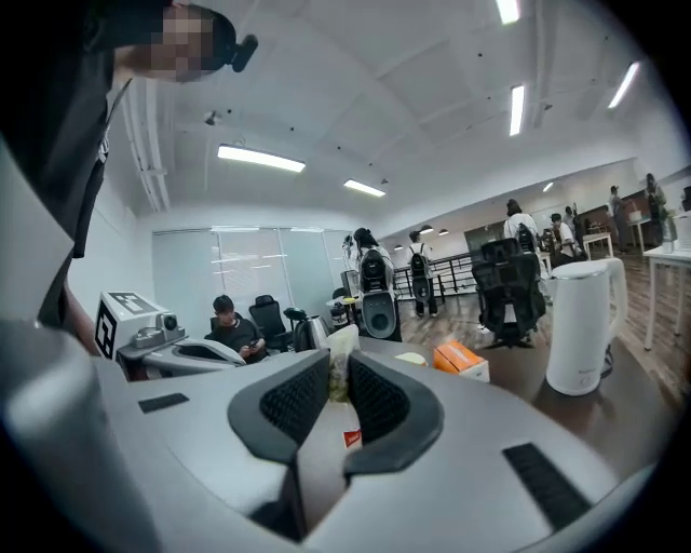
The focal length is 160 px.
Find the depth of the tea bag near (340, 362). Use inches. 3.8 inches
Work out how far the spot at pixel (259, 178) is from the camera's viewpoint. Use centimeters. 300.1 centimeters
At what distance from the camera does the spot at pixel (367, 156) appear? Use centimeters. 329.3 centimeters
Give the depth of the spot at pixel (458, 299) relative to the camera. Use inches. 134.5 inches
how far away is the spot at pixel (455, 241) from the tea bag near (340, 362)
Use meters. 5.310 meters
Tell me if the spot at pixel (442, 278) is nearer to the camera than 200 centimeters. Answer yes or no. no
